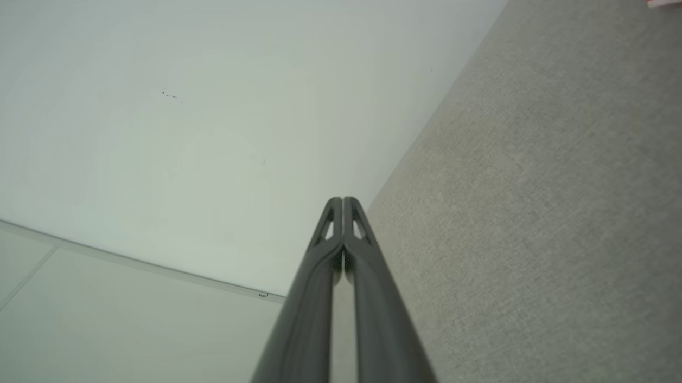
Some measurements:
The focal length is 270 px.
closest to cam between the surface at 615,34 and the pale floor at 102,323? The surface at 615,34
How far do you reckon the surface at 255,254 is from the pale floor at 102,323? Approx. 43.4 centimeters
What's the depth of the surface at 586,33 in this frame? Approx. 18.7 centimeters
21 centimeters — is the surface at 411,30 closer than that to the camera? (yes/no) No
